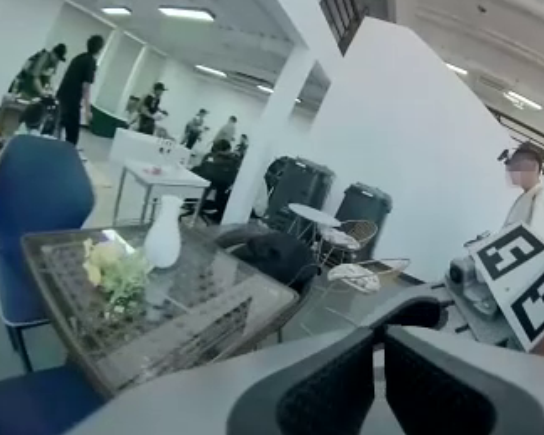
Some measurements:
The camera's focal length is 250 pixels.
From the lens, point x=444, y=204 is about 2.946 metres away.
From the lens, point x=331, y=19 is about 3.038 metres away.
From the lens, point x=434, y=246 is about 3.025 metres away.
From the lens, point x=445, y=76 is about 2.795 metres away.
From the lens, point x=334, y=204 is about 3.571 metres away.
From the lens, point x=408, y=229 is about 3.147 metres away.
